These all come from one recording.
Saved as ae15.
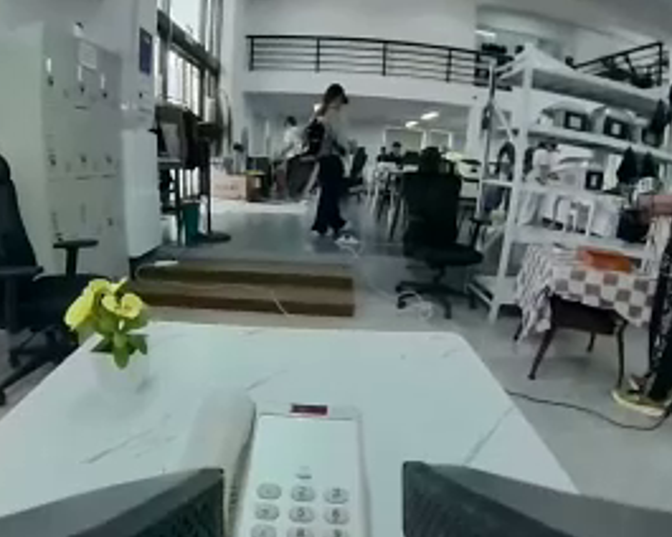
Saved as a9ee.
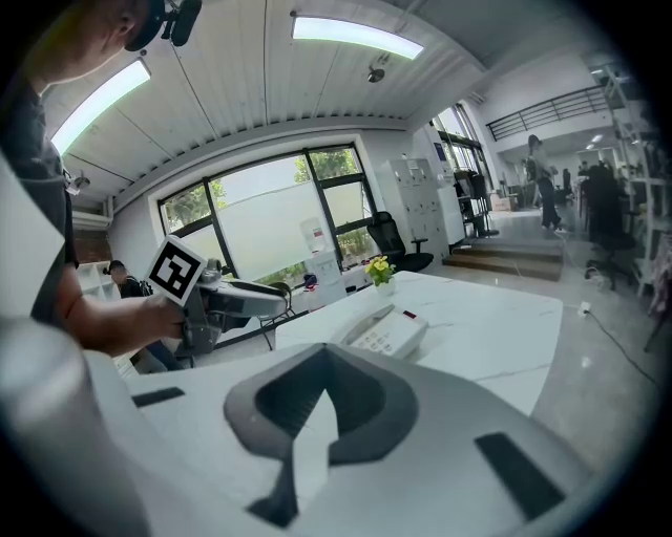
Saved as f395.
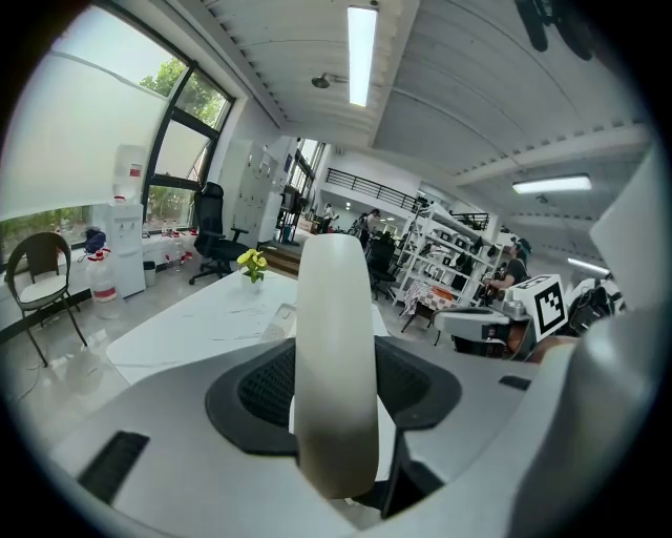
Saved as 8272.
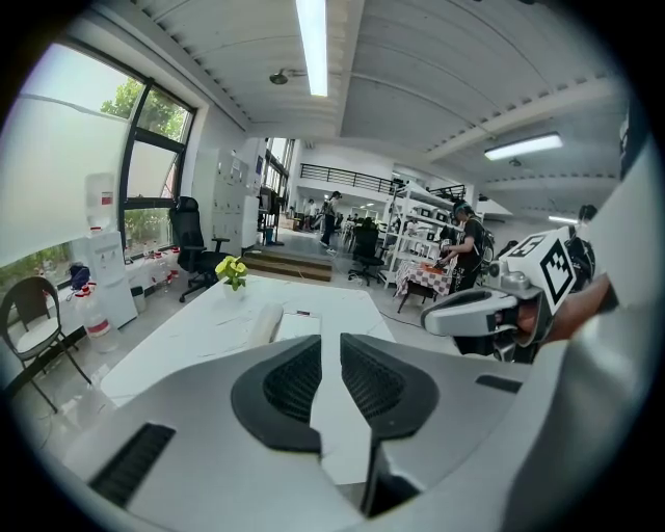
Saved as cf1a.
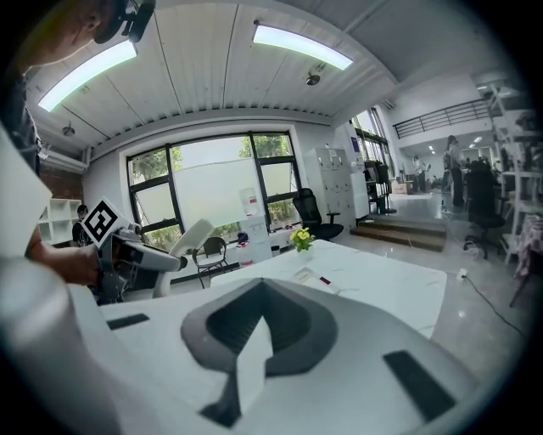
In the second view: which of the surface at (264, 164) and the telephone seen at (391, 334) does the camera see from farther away surface at (264, 164)
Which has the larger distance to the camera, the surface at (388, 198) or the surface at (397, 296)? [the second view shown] surface at (388, 198)
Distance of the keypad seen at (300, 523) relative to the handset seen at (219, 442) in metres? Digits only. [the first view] 0.10
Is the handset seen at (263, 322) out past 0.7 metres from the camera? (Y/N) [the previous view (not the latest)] N
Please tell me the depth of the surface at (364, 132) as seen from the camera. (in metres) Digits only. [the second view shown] 2.30
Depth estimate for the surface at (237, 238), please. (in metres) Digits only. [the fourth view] 2.62
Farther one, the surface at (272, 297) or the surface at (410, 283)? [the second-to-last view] surface at (410, 283)
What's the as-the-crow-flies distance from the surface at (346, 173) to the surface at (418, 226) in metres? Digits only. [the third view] 3.03
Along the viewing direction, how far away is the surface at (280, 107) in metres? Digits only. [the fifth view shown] 2.22
